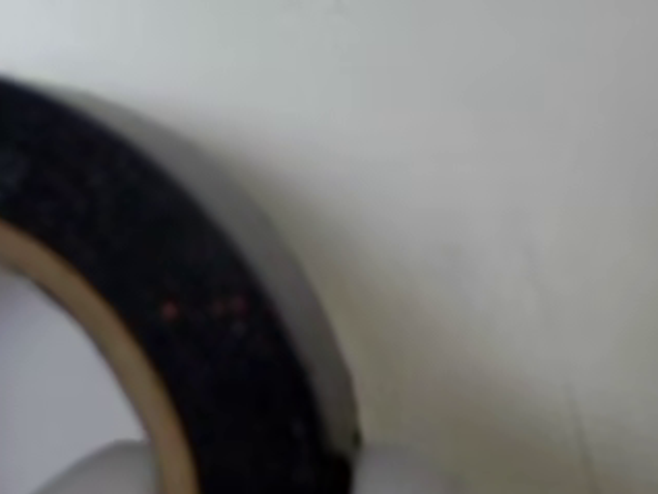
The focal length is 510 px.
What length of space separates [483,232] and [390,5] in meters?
0.063

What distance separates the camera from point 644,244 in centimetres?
14.7

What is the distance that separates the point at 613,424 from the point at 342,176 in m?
0.099

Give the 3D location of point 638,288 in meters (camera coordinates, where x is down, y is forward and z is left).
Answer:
(0.012, 0.145, -0.080)

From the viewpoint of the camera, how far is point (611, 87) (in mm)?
149

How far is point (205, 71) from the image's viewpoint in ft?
0.463

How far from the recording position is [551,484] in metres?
0.139

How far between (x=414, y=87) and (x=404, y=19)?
1.7 centimetres

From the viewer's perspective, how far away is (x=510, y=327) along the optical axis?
14.2 cm

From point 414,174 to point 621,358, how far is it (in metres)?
0.074

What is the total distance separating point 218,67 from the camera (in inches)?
5.57

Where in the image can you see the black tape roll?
(220,385)

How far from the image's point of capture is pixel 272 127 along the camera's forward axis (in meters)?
0.141

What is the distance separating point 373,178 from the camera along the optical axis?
0.142 meters

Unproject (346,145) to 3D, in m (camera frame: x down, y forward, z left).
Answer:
(-0.026, 0.143, -0.004)
